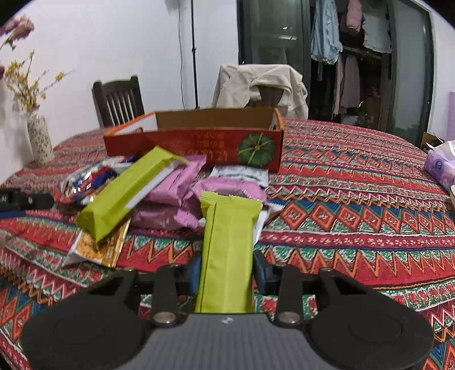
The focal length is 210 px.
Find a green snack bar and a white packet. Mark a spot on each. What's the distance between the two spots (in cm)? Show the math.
Green snack bar: at (227, 242), depth ≈ 13.1 cm
White packet: at (242, 174), depth ≈ 29.5 cm
Gap in the image plane ≈ 7.0 cm
Depth gap = 29.5 - 13.1 = 16.4 cm
Distance = sqrt(gap in the image plane^2 + depth gap^2) = sqrt(7.0^2 + 16.4^2) = 17.8 cm
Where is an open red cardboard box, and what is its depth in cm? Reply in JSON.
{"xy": [199, 148], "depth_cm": 32.5}
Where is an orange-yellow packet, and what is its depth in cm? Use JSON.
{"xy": [97, 248], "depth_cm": 17.3}
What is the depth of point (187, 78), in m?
1.605
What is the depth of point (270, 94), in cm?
111.0
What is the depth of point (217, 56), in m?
1.556
